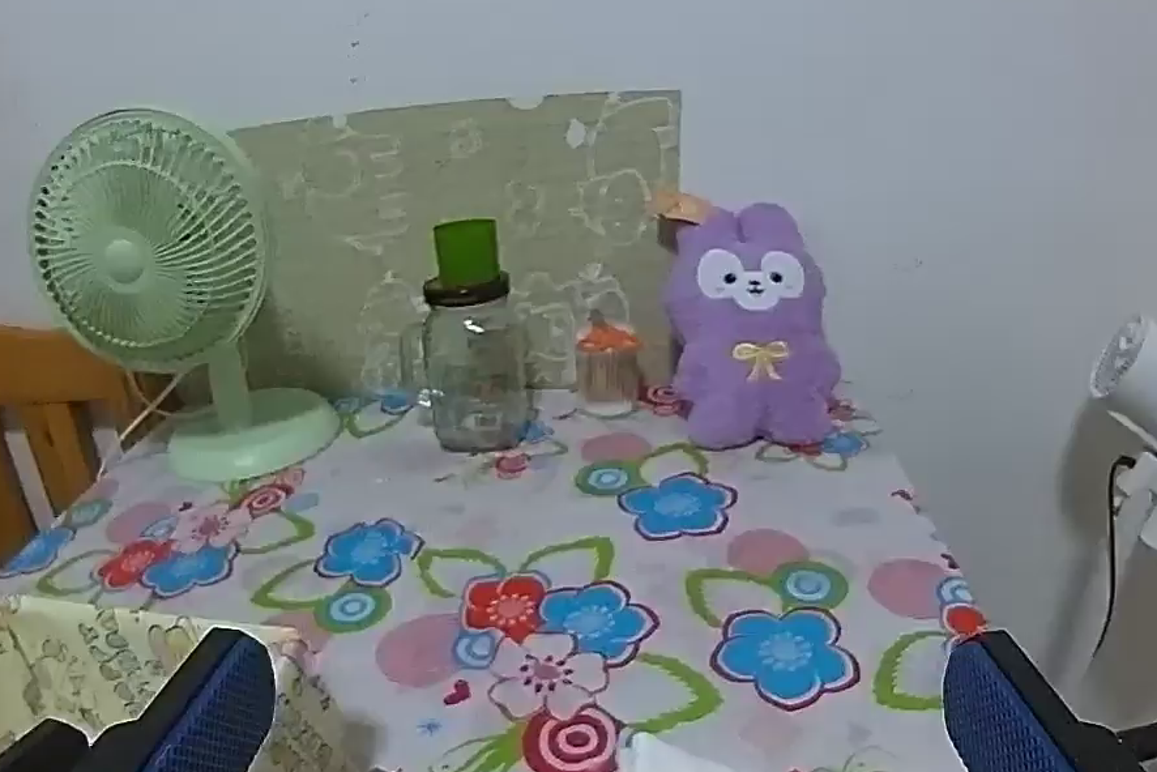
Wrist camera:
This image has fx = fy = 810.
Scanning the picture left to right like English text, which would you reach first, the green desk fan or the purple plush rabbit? the green desk fan
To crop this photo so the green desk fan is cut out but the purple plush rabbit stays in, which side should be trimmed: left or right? left
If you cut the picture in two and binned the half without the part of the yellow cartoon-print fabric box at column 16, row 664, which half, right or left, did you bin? right
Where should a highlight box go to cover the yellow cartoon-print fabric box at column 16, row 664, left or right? left
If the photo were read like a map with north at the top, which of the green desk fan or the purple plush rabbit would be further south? the purple plush rabbit
